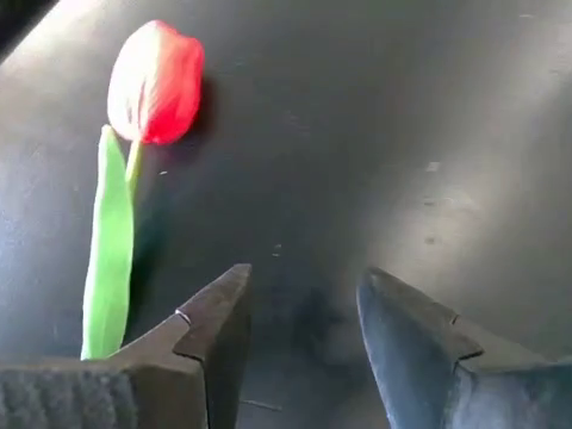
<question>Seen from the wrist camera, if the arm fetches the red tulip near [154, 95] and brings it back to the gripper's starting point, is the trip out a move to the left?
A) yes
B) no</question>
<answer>A</answer>
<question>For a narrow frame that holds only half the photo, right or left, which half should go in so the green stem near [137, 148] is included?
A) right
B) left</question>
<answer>B</answer>
